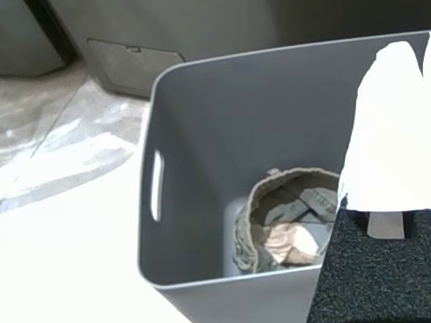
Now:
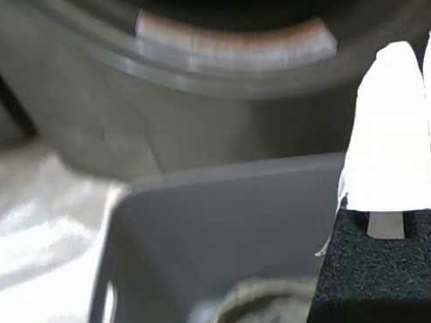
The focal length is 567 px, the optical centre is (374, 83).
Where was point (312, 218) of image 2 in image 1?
[336, 106]
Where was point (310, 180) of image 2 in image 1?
[332, 54]
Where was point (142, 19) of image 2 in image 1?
out of view
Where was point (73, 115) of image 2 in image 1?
[111, 29]
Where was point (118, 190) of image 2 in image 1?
[153, 108]
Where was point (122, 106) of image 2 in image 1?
[156, 16]
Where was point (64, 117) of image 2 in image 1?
[102, 32]
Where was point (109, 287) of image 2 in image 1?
[156, 153]
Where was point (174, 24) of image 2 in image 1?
out of view
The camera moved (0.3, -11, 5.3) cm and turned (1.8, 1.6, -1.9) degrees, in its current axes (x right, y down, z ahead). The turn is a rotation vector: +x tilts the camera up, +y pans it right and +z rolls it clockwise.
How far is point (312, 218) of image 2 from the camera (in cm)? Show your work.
Same point in image 1: (336, 106)
Lens distortion: small
With the camera's turn undone = (336, 106) rotated by (-1.8, -1.6, 1.9) degrees = (319, 122)
Parallax in y = 122 - 218 = -96 px
Pixels from centre = 122 - 83 = 39 px
Depth = (focal length * move down - pixels from centre * move ahead) / parallax = (567 * (-11) - 39 * 5.3) / (-96) = (-6237 - 206.7) / (-96) = -6443.7 / (-96) = 67.1 cm
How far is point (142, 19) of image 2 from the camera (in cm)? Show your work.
Same point in image 1: out of view, so can't triangulate
Depth ~ 65.5 cm
